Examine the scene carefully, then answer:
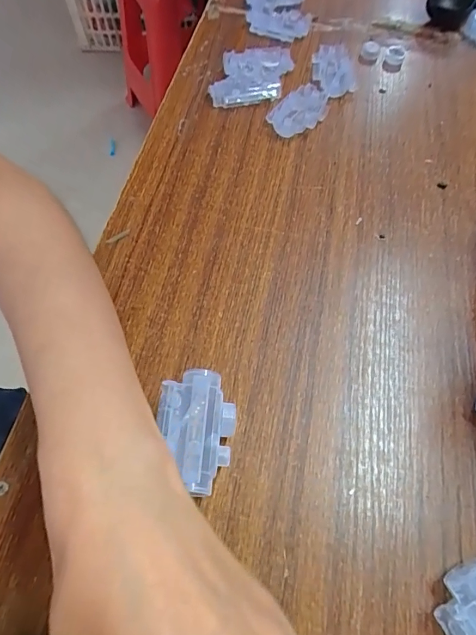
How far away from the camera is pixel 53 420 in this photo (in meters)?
0.168

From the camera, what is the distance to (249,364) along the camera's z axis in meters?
0.285

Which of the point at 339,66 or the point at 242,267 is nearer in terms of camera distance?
the point at 242,267

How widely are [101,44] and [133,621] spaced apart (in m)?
1.677

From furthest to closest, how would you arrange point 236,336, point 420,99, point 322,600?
point 420,99, point 236,336, point 322,600

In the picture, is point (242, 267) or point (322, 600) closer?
point (322, 600)

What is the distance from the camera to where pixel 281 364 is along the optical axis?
286 millimetres

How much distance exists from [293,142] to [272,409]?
24.7cm

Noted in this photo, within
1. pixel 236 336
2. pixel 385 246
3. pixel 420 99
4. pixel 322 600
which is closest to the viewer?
pixel 322 600

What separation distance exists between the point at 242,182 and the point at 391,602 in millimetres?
311

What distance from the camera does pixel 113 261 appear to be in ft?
1.053

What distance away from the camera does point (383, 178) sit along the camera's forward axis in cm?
36.2

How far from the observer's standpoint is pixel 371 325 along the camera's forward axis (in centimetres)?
29.8

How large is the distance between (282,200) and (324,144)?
0.256ft

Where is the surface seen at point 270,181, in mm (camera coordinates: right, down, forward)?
(28, -117, 361)

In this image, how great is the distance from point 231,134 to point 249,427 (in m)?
0.267

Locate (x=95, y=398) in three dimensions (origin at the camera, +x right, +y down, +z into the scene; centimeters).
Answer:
(-6.1, 3.5, 17.8)

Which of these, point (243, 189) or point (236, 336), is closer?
point (236, 336)

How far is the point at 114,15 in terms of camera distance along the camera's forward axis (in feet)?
4.106

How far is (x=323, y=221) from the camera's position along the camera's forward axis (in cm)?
34.0

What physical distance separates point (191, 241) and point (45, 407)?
18.9cm

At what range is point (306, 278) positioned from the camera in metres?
0.318

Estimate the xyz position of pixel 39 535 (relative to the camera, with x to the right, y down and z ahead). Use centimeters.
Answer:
(-11.2, 12.3, 23.6)
